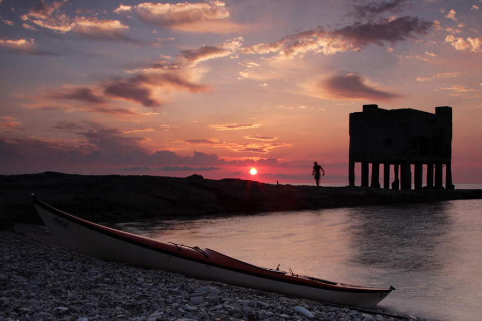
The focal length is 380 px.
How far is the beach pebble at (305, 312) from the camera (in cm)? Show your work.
Edge pixels: (294, 307), (314, 317)
True size: about 27.8 cm
Apparent size = sqrt((314 - 294)^2 + (317 - 307)^2) = 22 px
Depth = focal length * true size / apparent size = 380 * 27.8 / 22 = 480.2 cm
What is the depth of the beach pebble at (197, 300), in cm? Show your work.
Edge pixels: (189, 301), (203, 299)
True size: about 18.1 cm
Apparent size = sqrt((203 - 189)^2 + (301 - 299)^2) = 14 px
Depth = focal length * true size / apparent size = 380 * 18.1 / 14 = 491.3 cm
